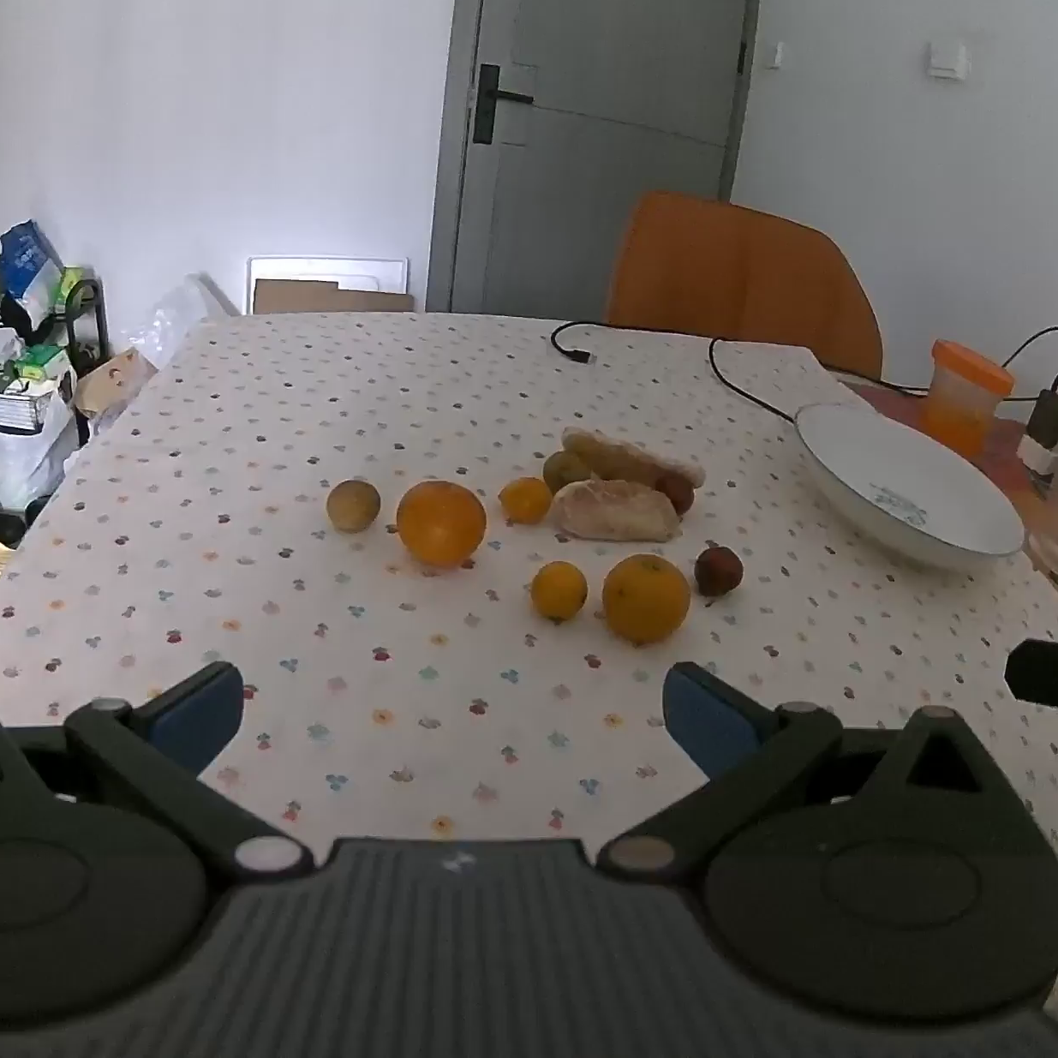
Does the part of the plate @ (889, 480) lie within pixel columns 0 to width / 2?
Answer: no
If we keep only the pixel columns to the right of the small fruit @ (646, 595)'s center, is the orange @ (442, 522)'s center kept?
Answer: no
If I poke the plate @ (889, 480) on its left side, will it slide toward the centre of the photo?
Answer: no
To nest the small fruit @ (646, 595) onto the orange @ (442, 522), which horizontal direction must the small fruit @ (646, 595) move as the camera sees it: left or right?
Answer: left
